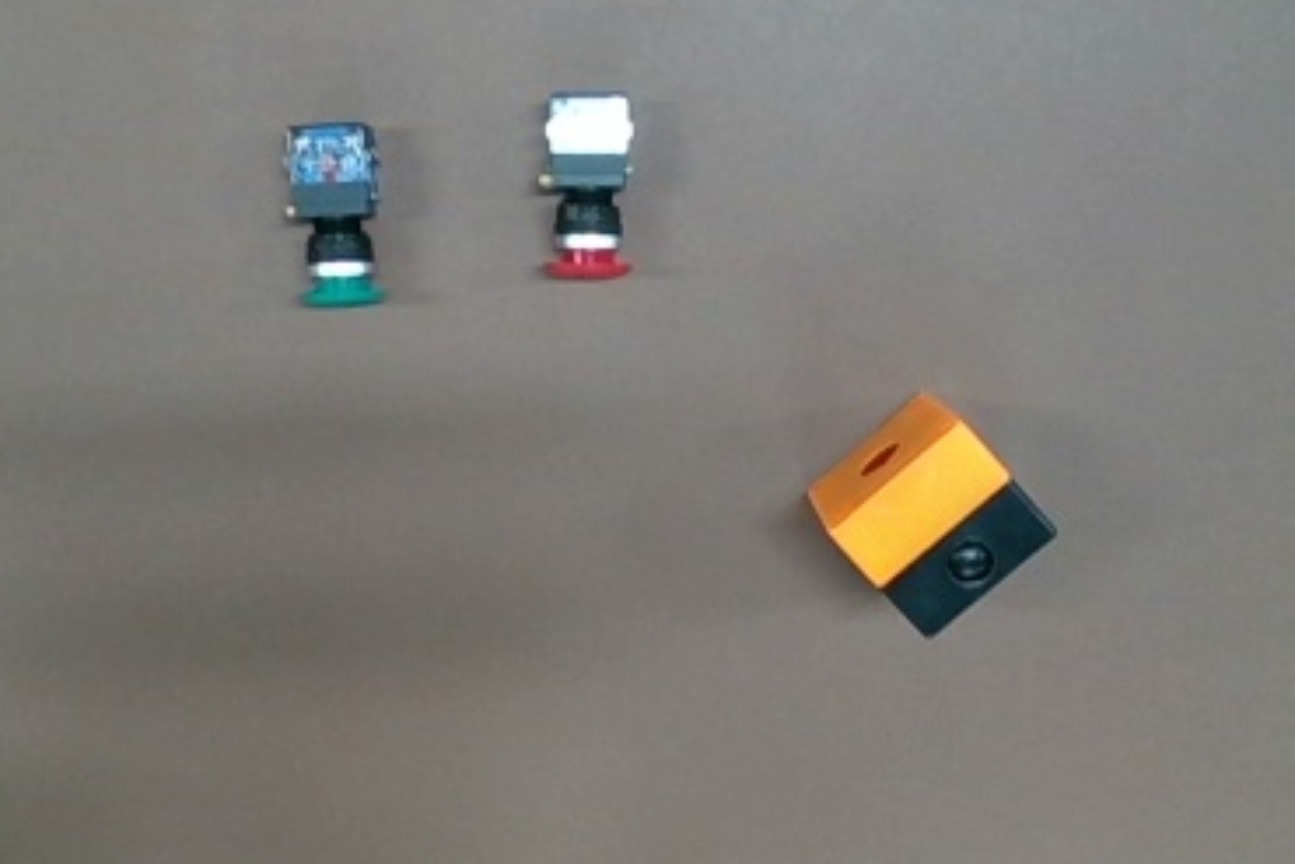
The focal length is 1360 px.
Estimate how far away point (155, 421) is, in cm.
63.9
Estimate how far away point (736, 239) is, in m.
0.613
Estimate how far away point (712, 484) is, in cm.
63.8
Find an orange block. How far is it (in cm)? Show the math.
Pixel: (925, 470)
Edges: (838, 544), (971, 431)
Apparent size = √((971 − 838)² + (544 − 431)²) = 175 px
Real size ≈ 7.1 cm
Depth = focal length × real size / apparent size = 1360 × 7.1 / 175 = 55.2 cm
